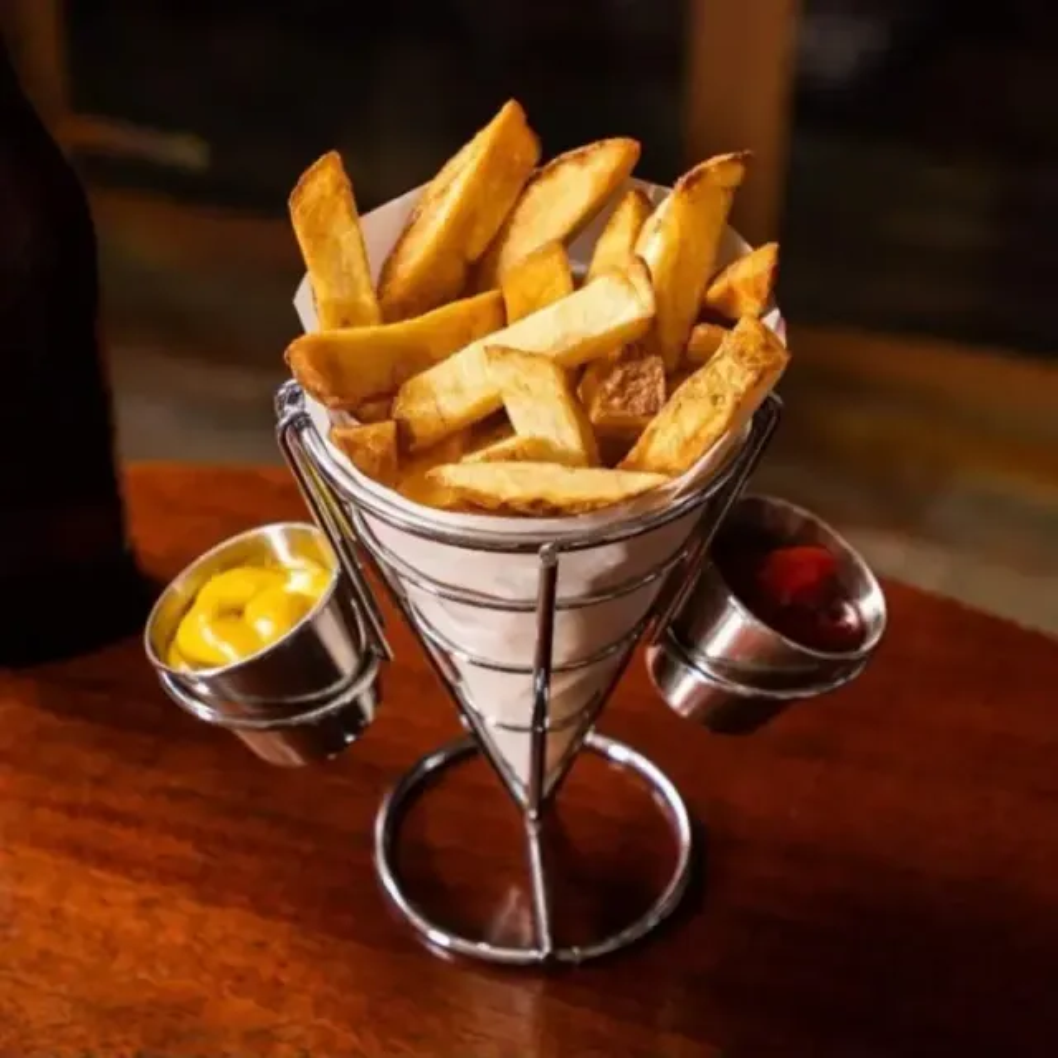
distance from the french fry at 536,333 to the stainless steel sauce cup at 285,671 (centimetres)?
13.2
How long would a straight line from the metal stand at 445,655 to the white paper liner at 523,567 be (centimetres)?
6.1
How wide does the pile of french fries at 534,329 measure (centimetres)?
11.9
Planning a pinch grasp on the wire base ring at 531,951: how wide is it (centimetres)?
9.3
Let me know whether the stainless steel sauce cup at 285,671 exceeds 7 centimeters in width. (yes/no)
No.
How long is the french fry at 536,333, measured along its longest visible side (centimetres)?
7.0
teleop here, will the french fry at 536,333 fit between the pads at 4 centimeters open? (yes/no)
Yes.
